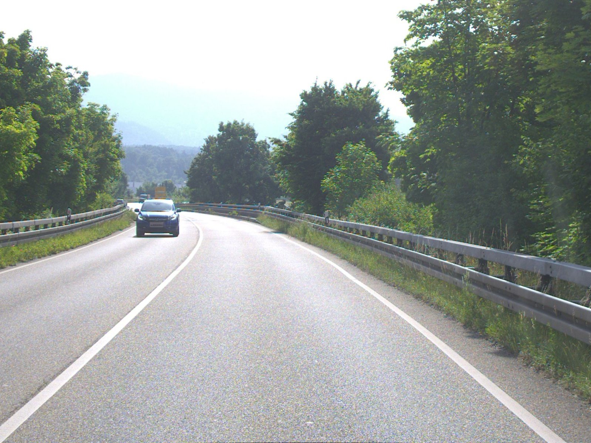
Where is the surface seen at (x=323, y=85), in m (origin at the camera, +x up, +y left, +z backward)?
(7.30, -1.53, -68.41)

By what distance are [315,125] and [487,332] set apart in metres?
53.9

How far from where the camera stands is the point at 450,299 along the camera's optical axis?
18465 mm

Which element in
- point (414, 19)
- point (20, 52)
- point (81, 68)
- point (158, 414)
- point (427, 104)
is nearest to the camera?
point (158, 414)

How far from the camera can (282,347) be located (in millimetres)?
14173

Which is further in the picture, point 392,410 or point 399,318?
point 399,318

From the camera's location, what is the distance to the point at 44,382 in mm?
11381

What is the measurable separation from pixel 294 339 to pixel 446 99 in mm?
16012

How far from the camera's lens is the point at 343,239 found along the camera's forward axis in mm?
42391

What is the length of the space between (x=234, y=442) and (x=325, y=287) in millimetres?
15494

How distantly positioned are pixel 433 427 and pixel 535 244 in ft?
56.1

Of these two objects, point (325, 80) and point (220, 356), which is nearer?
point (220, 356)

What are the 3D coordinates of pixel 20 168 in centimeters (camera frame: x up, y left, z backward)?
(169, 885, -4081)

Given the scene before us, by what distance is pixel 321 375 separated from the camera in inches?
467

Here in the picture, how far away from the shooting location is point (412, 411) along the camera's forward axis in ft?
32.4

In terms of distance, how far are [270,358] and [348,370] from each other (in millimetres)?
1162

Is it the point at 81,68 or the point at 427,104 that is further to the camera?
the point at 81,68

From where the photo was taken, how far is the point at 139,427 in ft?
30.2

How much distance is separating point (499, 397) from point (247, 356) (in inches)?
138

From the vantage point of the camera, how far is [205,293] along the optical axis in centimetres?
2228

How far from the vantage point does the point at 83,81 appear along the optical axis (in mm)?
61899

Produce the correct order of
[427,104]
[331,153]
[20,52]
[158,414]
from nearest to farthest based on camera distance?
[158,414], [427,104], [20,52], [331,153]

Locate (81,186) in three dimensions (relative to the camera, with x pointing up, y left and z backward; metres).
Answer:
(1.63, 10.07, -59.47)
